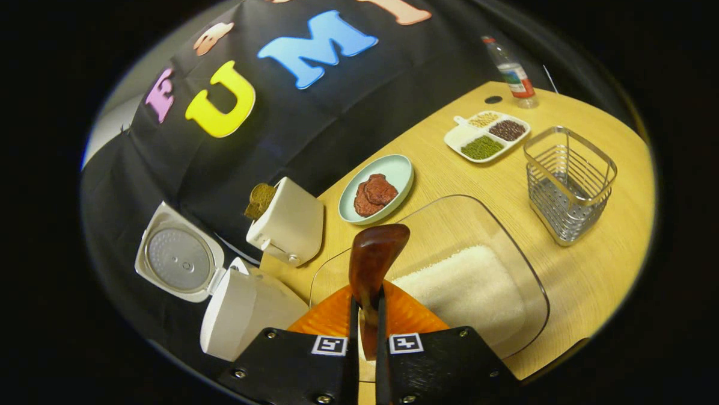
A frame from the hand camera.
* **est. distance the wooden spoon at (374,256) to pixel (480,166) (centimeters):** 31.2
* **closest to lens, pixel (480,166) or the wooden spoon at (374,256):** wooden spoon at (374,256)
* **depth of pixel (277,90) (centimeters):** 53.8
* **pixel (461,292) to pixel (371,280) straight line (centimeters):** 16.0
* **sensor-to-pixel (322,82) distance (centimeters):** 53.3
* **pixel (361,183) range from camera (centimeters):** 50.6
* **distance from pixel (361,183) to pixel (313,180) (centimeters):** 34.6
